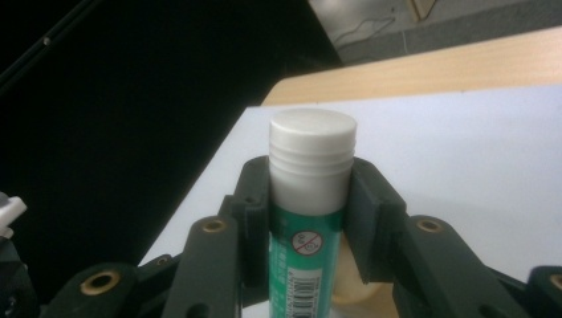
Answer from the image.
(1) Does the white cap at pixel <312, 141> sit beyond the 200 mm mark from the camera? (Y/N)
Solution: N
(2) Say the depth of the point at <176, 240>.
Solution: About 44.7 cm.
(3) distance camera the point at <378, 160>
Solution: 29.9 cm, roughly.
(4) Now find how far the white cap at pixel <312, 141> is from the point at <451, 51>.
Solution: roughly 37.4 cm
